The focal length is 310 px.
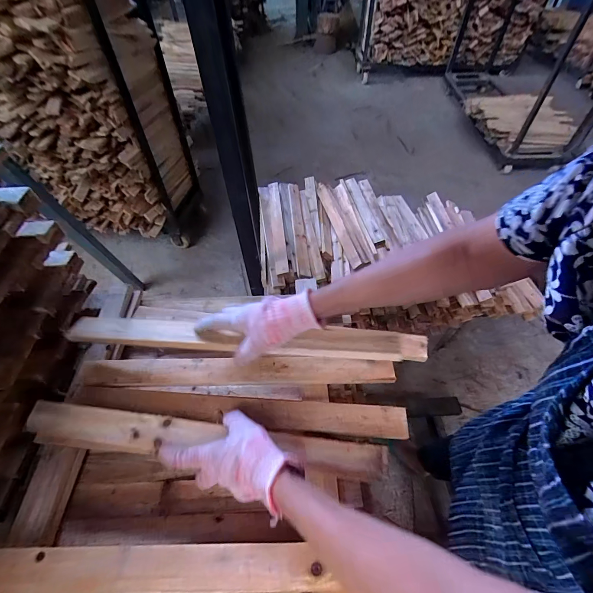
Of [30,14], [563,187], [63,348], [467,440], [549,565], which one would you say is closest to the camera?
[563,187]

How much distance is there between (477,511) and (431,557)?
13.01 inches

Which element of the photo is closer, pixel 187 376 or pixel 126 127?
pixel 187 376

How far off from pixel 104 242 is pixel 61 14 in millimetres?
910

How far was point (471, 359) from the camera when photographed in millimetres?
1364

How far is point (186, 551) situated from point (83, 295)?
45.1 centimetres

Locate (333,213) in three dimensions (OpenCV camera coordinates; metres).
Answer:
(0.140, -0.312, 1.175)

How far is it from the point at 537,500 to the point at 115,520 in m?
0.523

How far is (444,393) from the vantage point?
1.277 m

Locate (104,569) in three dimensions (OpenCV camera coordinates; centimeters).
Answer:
(-21.5, 30.6, 35.2)

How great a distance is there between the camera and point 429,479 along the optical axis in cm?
107.3

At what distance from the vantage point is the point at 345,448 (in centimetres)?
41.8

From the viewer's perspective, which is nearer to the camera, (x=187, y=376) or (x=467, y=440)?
(x=187, y=376)

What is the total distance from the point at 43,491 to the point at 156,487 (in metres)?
0.143

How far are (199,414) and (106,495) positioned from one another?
0.551ft

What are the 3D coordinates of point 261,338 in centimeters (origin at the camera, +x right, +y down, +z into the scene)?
(-4.7, 5.6, 41.4)

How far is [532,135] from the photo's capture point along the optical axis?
6.498 feet

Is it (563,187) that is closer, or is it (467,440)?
(563,187)

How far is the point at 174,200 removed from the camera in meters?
1.599

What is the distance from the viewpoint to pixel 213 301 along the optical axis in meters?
0.635

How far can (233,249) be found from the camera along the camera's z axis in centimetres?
175.3

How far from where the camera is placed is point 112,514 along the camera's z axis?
16.99 inches

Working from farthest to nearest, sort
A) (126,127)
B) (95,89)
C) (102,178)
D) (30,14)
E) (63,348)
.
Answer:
(102,178) > (126,127) > (95,89) > (30,14) > (63,348)
